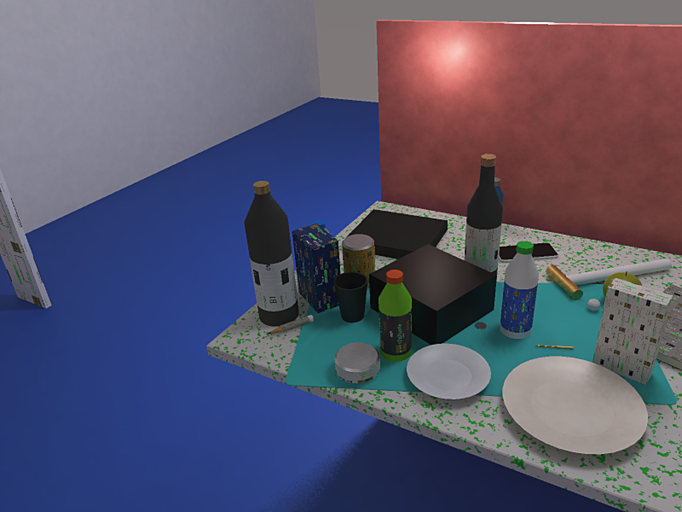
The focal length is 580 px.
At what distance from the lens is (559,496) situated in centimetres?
188.7

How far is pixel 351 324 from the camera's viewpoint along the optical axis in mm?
1222

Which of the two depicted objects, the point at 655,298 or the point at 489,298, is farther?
the point at 489,298

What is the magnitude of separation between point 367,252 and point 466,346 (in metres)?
0.306

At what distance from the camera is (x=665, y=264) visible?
4.313 ft

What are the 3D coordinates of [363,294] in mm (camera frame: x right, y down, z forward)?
(47, 81, 1196)

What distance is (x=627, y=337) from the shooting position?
1.002m

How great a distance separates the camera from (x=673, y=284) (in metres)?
1.283

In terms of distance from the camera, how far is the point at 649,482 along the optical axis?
2.780 feet

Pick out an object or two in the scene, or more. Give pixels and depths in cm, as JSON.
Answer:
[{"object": "bottle", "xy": [395, 318], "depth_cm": 106.0}, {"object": "box", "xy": [400, 232], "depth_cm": 150.8}, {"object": "can", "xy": [359, 254], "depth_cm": 128.7}]

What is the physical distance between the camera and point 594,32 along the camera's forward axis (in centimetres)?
130.6

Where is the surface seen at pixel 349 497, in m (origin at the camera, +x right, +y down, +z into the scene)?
(0.030, 0.809, 1.929)

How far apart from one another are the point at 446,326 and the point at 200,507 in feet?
4.137

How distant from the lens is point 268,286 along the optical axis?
118.5 centimetres

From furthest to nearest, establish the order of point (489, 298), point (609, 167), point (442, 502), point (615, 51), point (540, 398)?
1. point (442, 502)
2. point (609, 167)
3. point (615, 51)
4. point (489, 298)
5. point (540, 398)

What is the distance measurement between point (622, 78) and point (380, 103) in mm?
633

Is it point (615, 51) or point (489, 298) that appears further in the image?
point (615, 51)

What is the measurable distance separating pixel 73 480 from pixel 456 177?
169.7 centimetres
